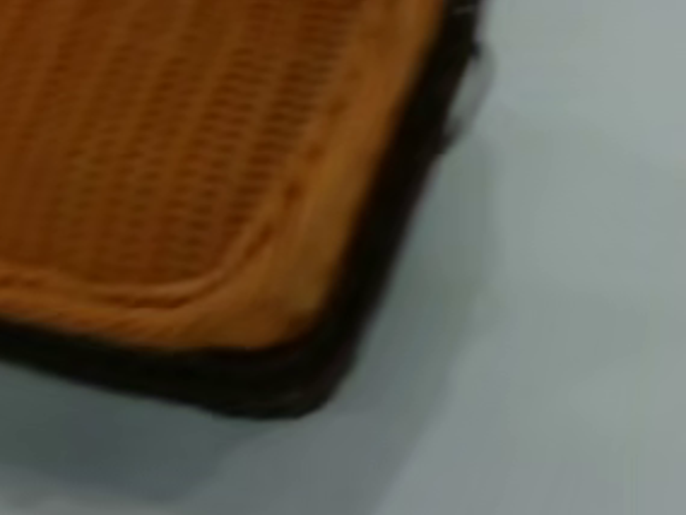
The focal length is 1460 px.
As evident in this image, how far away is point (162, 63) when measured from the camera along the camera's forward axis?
21.03 inches

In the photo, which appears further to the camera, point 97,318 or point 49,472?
point 49,472

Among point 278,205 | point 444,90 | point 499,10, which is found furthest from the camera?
point 499,10

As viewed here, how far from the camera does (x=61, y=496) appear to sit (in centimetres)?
52.6

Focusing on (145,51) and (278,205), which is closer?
(278,205)

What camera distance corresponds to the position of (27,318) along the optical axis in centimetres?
39.4

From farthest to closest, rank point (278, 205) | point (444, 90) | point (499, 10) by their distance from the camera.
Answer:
point (499, 10) > point (444, 90) > point (278, 205)

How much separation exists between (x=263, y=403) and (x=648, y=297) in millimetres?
178

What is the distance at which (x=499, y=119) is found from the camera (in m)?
0.607

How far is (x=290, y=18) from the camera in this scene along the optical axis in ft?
1.742

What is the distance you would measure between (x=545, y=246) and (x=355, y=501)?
129 mm

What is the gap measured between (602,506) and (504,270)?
0.104m

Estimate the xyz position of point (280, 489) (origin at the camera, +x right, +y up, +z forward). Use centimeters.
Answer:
(-2.2, -8.3, 52.0)

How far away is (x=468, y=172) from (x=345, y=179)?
0.206 meters

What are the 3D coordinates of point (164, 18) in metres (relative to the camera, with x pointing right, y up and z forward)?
(-0.066, 0.089, 0.547)

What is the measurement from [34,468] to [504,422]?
17.1 centimetres

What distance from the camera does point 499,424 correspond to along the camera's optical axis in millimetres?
527

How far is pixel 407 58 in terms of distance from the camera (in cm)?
39.7

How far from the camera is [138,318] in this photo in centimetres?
37.4

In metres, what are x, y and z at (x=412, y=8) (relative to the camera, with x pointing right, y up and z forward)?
(0.019, 0.067, 0.394)

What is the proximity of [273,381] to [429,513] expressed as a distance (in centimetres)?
10.1

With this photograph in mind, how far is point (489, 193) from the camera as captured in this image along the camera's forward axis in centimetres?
58.6

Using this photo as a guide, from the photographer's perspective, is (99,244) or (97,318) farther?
(99,244)
